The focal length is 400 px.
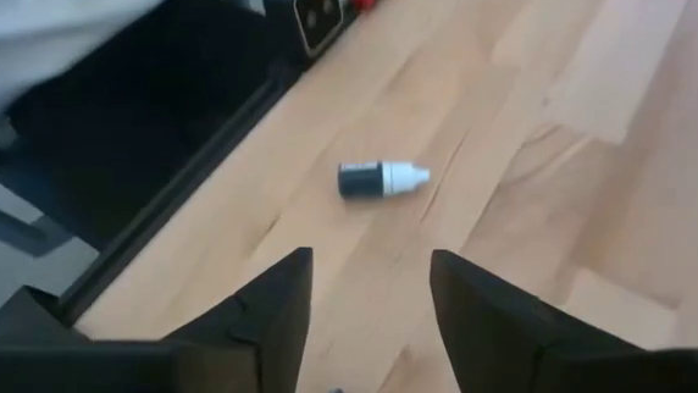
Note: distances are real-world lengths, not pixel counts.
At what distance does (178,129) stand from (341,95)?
415 mm

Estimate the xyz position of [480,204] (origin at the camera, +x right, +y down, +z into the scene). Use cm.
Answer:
(7.0, 0.4, 21.3)

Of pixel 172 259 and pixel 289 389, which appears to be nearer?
pixel 289 389

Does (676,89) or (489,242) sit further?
(676,89)

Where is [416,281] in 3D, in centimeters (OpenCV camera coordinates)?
(3.3, 4.2, 19.6)

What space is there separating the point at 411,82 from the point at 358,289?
14.2 cm

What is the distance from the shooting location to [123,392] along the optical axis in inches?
1.36

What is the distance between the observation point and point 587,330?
6.3 cm

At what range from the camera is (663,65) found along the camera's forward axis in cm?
24.4

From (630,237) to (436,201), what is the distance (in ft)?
0.31

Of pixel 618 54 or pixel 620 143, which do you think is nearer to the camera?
pixel 620 143

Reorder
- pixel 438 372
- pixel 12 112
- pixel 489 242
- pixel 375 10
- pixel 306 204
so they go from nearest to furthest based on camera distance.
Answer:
pixel 438 372 → pixel 489 242 → pixel 306 204 → pixel 375 10 → pixel 12 112

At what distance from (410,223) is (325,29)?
0.15 m

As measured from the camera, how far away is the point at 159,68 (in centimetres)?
62.1

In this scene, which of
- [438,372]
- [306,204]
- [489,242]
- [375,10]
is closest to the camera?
[438,372]

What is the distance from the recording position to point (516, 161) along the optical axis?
22.3 cm

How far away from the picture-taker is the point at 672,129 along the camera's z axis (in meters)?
0.22

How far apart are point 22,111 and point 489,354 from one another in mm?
801

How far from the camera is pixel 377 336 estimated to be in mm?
186

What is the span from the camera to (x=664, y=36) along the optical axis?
0.839ft

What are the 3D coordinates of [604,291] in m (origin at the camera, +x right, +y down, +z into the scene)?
(0.118, 0.044, 0.184)

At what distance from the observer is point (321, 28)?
0.868ft

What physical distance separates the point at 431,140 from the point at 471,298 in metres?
0.17
